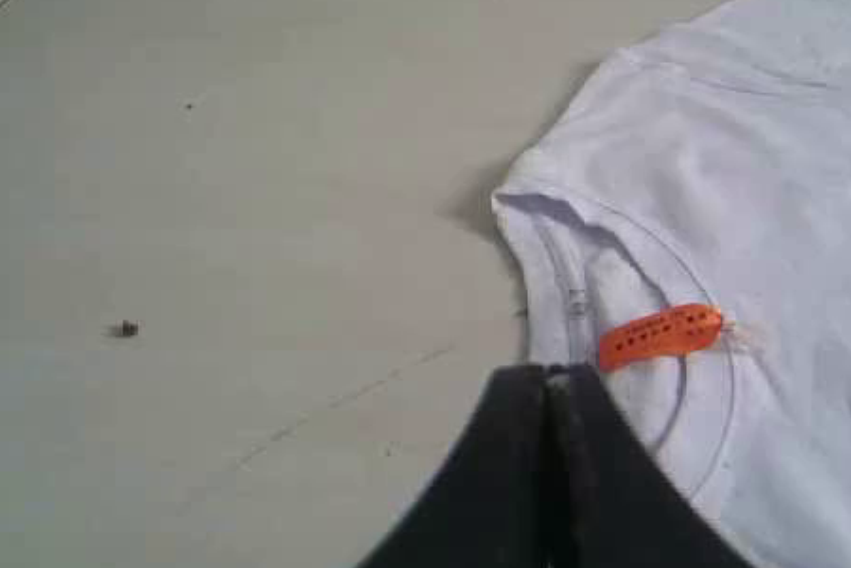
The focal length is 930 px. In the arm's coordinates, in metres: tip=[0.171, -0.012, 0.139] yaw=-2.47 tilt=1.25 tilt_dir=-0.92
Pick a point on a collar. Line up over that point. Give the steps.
Collar: at (568, 271)
Going straight down, the gripper lands: below the image
Gap right in the image ~ 0.022 m
Gap up in the image ~ 0.215 m
Image right, in the arm's axes = (cos(yaw), sin(yaw)) = (cos(-2.47), sin(-2.47)) = (-0.783, -0.622)
Image up, in the arm's axes = (-sin(yaw), cos(yaw)) = (0.622, -0.783)
Move = gap right * image right + gap up * image up = 0.022 * (-0.783, -0.622) + 0.215 * (0.622, -0.783) = (0.117, -0.182) m
Goal = tip + move = (0.171, -0.012) + (0.117, -0.182) = (0.288, -0.194) m
Length of the move = sqrt(0.117**2 + (-0.182)**2) = 0.216 m
Lined up already (within 0.02 m)? 0.216 >= 0.02, so no
